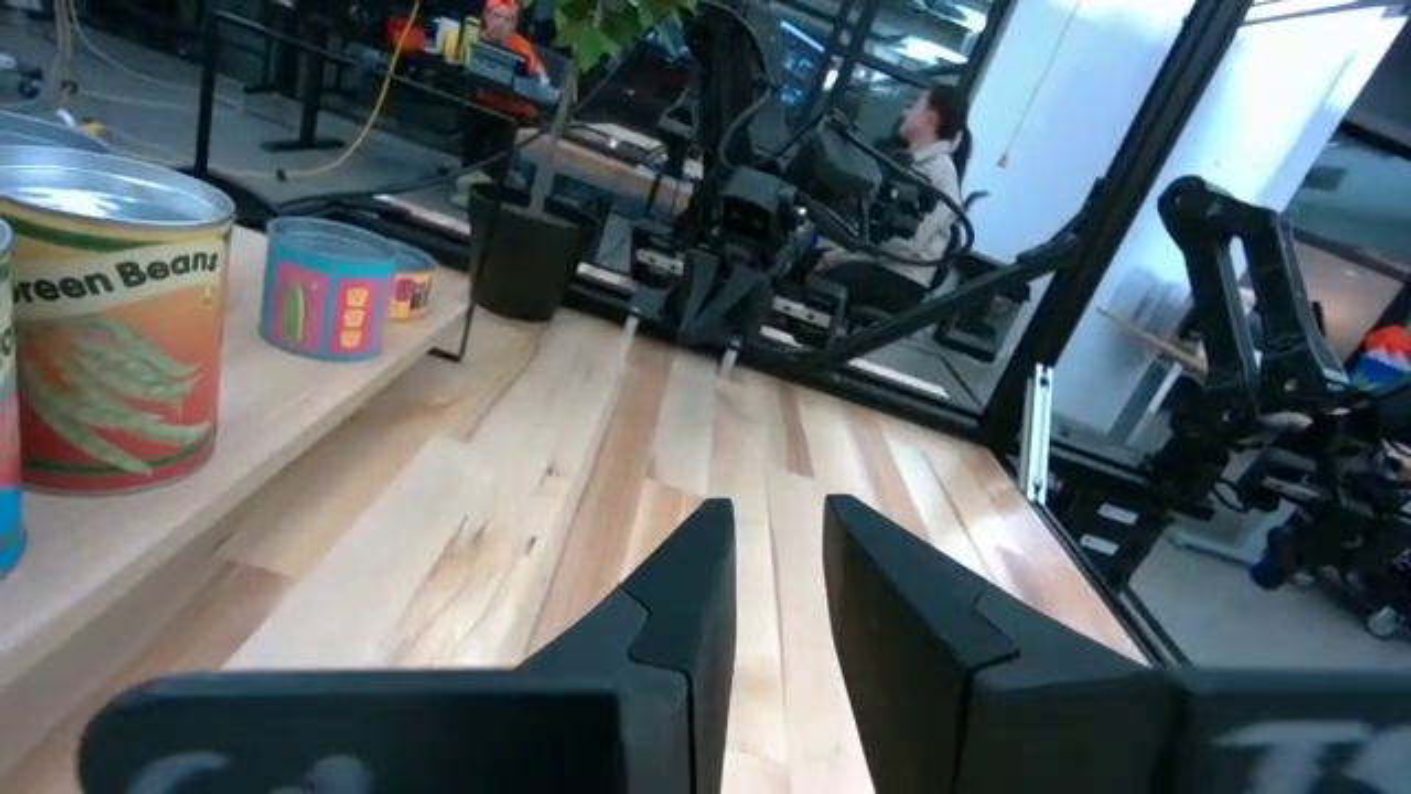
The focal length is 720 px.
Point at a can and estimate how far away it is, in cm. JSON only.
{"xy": [120, 223], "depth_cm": 21.7}
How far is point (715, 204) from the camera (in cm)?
56.2
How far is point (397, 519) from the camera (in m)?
0.357
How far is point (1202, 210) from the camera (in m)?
0.771
